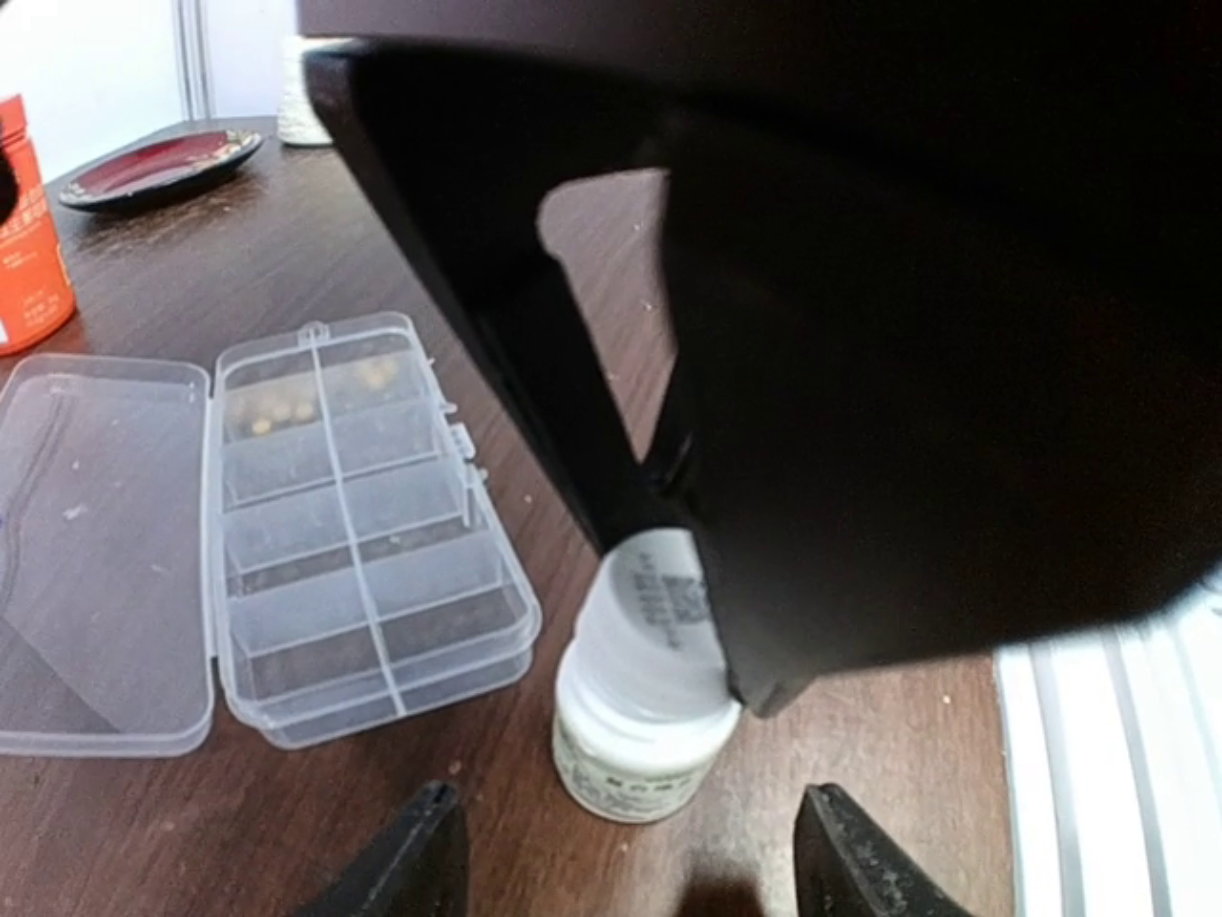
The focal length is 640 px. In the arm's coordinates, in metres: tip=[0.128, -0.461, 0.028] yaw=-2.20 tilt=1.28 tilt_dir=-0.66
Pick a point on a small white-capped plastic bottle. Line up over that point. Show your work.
Small white-capped plastic bottle: pixel (646, 711)
Going straight down, the gripper lands at: (634, 810)
Error right in the picture ≈ -0.001 m
Error up in the picture ≈ 0.006 m
Picture right, in the arm's axes = (cos(yaw), sin(yaw)) = (cos(-2.20), sin(-2.20)) = (-0.589, -0.808)
Picture up, in the arm's axes = (-sin(yaw), cos(yaw)) = (0.808, -0.589)
Move = error right * picture right + error up * picture up = -0.001 * (-0.589, -0.808) + 0.006 * (0.808, -0.589) = (0.005, -0.003) m
Goal = tip + move = (0.128, -0.461) + (0.005, -0.003) = (0.133, -0.464) m
Length of the move = sqrt(0.005^2 + (-0.003)^2) = 0.006 m
Lined up before moving (within 0.02 m)? 0.006 < 0.02, so yes
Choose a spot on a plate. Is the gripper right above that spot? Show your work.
Plate: pixel (163, 186)
Going straight down, the gripper lands at: (634, 810)
Error right in the picture ≈ -0.291 m
Error up in the picture ≈ 0.301 m
Picture right, in the arm's axes = (cos(yaw), sin(yaw)) = (cos(-2.20), sin(-2.20)) = (-0.589, -0.808)
Picture up, in the arm's axes = (-sin(yaw), cos(yaw)) = (0.808, -0.589)
Move = error right * picture right + error up * picture up = -0.291 * (-0.589, -0.808) + 0.301 * (0.808, -0.589) = (0.415, 0.058) m
Goal = tip + move = (0.128, -0.461) + (0.415, 0.058) = (0.543, -0.403) m
Length of the move = sqrt(0.415^2 + 0.058^2) = 0.419 m
Lined up (within 0.02 m)? 0.419 >= 0.02, so no
